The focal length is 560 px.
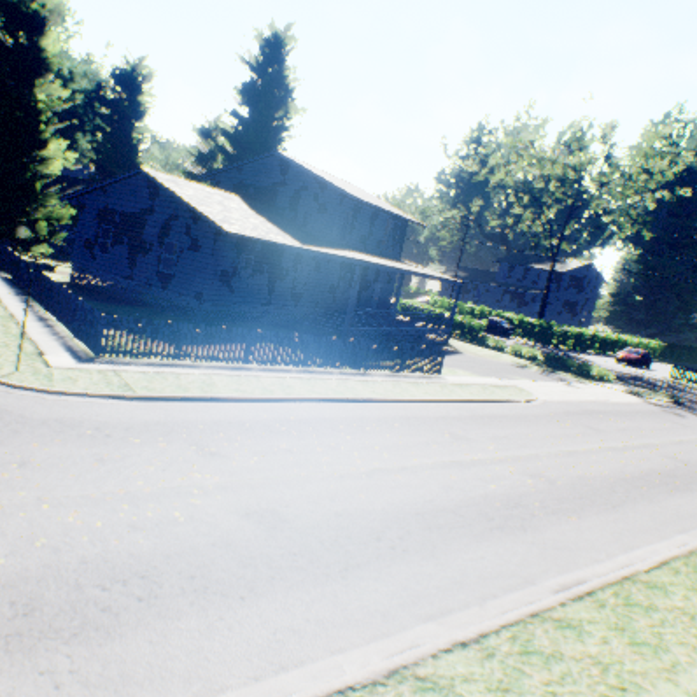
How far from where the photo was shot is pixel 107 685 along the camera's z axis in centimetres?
510

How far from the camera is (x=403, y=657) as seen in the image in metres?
6.35

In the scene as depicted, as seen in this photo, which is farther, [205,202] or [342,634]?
[205,202]

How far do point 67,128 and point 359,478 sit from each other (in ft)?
203

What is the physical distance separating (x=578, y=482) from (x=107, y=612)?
11831 mm

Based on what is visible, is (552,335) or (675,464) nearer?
(675,464)

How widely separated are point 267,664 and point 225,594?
1138mm

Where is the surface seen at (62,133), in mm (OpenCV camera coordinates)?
(-31754, -23769, 57962)

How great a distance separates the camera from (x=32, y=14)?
27.5 meters

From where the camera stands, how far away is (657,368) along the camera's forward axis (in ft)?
194

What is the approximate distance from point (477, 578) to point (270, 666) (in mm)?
3852

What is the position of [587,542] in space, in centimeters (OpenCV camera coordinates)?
(434, 351, 1102)

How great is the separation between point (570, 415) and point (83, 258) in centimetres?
2515

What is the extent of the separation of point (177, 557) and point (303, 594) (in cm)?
167

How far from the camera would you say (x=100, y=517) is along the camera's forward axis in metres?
7.67

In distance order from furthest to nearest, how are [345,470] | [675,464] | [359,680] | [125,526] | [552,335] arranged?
[552,335], [675,464], [345,470], [125,526], [359,680]

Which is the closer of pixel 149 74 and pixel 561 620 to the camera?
pixel 561 620

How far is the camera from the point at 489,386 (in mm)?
25296

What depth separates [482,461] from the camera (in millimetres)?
14410

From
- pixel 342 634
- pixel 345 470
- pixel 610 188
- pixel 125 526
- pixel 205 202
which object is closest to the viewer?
pixel 342 634

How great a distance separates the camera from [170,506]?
843 cm

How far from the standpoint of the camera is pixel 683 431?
25210 mm

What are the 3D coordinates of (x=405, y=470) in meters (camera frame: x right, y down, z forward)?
(1.17, 2.58, 12.47)
